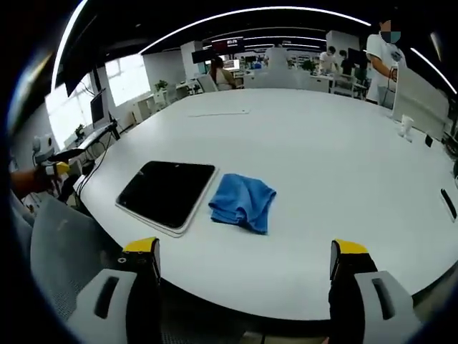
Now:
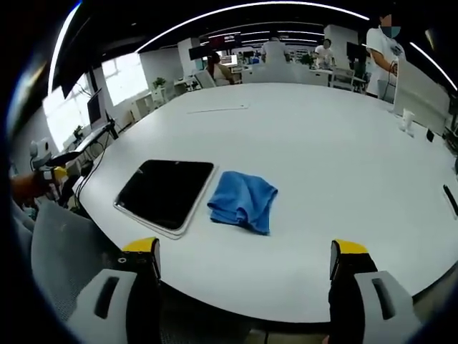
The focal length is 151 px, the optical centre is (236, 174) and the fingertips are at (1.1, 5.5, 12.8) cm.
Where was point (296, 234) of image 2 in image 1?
[294, 235]
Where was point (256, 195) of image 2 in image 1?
[255, 196]
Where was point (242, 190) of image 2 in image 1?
[242, 191]
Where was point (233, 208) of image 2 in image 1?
[233, 208]
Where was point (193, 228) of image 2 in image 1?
[194, 227]
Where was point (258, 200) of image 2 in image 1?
[257, 201]
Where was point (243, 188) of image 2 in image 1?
[243, 189]
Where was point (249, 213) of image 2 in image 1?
[248, 213]
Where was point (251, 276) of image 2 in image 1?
[250, 274]
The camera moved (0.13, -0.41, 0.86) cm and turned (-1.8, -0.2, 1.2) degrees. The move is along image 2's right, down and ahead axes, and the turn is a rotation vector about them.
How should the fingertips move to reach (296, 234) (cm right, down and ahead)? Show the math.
In image 1: (294, 235)
Lens distortion: too large to triangulate
Depth by eye ≈ 17.0 cm
Right of the camera ≈ 7.6 cm
Down from the camera ≈ 7.6 cm
From the fingertips = (right, down, depth) - fingertips = (7.6, 7.6, 17.0) - (1.1, 5.5, 12.8) = (6.5, 2.1, 4.2) cm
Is that point where the fingertips would close? no
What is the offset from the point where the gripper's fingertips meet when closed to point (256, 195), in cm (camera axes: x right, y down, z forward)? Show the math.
In image 1: (255, 196)
Lens distortion: small
With the camera's turn undone = (255, 196) rotated by (1.8, 0.2, -1.2) degrees = (256, 191)
Disparity in y = 191 - 195 = -4 px, too small to triangulate
Depth by eye ≈ 21.2 cm
Right of the camera = (x - centre x) * depth / focal length = (256 - 236) * 21.2 / 151 = 2.8 cm
Down from the camera = (y - centre y) * depth / focal length = (195 - 174) * 21.2 / 151 = 2.9 cm
From the fingertips = (right, down, depth) - fingertips = (2.8, 2.9, 21.2) - (1.1, 5.5, 12.8) = (1.7, -2.6, 8.4) cm
Is that point where the fingertips would close? no
